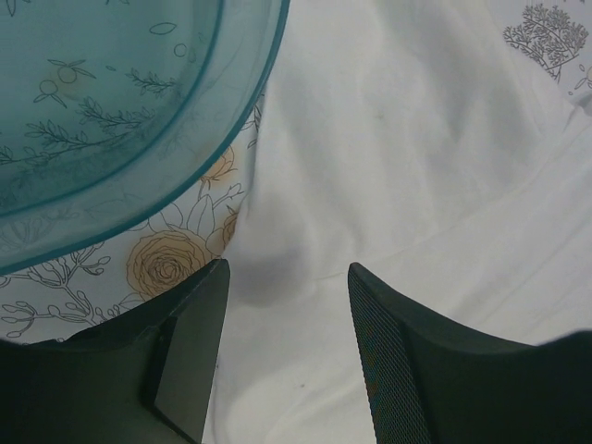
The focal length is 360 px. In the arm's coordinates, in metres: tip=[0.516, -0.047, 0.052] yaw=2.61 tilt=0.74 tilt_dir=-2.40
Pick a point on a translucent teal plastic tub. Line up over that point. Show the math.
Translucent teal plastic tub: at (128, 94)
Going straight down, the gripper lands at: (268, 249)
Gap right in the picture ≈ -0.062 m
Gap up in the picture ≈ 0.072 m
Picture right, in the arm's axes = (cos(yaw), sin(yaw)) = (cos(2.61), sin(2.61)) = (-0.862, 0.507)
Picture up, in the arm's axes = (-sin(yaw), cos(yaw)) = (-0.507, -0.862)
Move = gap right * picture right + gap up * picture up = -0.062 * (-0.862, 0.507) + 0.072 * (-0.507, -0.862) = (0.017, -0.093) m
New position = tip + move = (0.516, -0.047) + (0.017, -0.093) = (0.533, -0.140) m
Distance to move = sqrt(0.017^2 + (-0.093)^2) = 0.095 m
Lined up before the move (within 0.02 m)? 0.095 >= 0.02, so no
